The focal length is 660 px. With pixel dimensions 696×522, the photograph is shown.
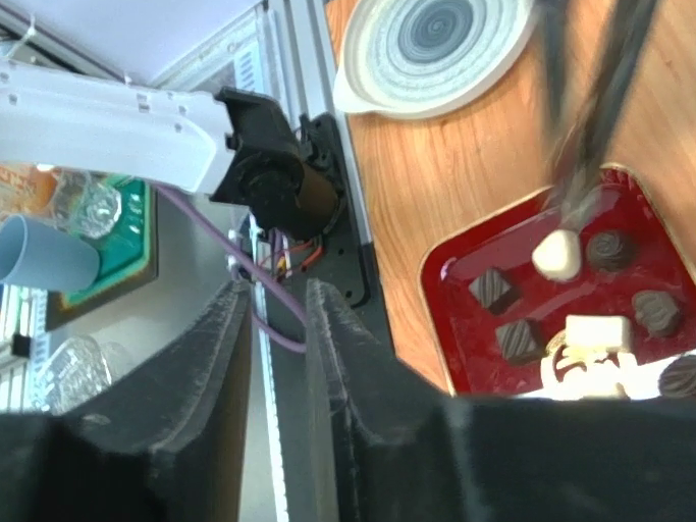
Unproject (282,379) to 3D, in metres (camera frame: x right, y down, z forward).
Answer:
(-0.058, 0.101, 0.571)

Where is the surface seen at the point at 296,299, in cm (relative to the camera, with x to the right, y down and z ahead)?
(-4.7, 3.3, 58.3)

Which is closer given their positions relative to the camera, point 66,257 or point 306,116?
point 306,116

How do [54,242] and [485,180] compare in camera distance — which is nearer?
[485,180]

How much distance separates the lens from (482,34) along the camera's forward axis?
1.812ft

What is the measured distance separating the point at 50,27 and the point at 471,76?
511 mm

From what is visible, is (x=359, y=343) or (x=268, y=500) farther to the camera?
(x=268, y=500)

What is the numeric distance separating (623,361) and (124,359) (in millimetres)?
488

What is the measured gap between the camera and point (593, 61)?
1.650 feet

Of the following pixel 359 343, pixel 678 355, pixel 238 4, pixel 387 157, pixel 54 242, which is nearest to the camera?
pixel 359 343

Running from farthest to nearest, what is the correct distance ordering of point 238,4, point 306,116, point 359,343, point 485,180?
1. point 238,4
2. point 306,116
3. point 485,180
4. point 359,343

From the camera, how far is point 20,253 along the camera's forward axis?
71.4 cm

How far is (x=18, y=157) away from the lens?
397 millimetres

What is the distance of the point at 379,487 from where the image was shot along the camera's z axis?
0.07 meters

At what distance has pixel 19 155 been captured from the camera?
39.6cm

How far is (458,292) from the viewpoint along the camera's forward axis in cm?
50.4

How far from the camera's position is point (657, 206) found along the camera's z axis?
446 mm

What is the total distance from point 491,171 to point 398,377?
0.45 m

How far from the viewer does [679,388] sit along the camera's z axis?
1.292 ft

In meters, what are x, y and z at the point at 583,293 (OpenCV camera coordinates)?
(0.153, 0.020, 0.454)

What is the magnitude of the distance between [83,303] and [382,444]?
30.14 inches

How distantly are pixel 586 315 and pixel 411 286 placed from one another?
0.14 m

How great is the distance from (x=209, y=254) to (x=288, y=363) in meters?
0.16
